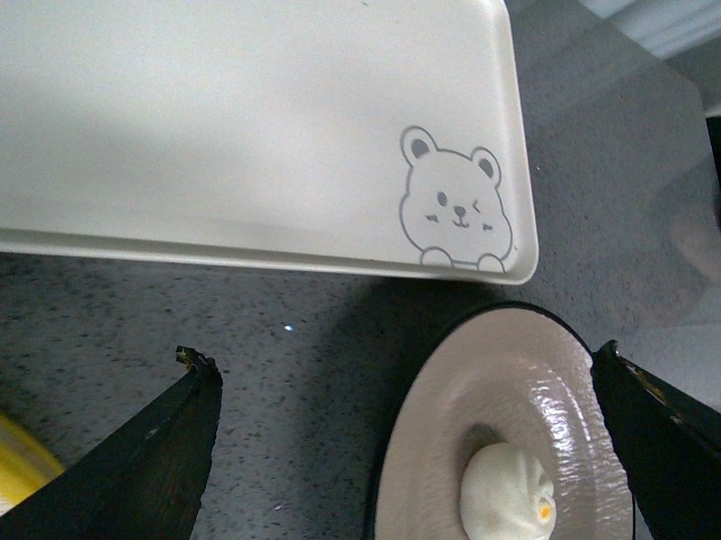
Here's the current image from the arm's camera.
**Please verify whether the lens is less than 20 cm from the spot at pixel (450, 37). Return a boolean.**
false

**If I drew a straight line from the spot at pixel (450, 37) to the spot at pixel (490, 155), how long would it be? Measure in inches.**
3.9 in

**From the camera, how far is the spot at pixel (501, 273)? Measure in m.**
0.325 m

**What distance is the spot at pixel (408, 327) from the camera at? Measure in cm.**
26.6 cm

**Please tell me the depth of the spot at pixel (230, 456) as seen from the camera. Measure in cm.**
19.4 cm

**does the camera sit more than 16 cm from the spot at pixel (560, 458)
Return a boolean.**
true

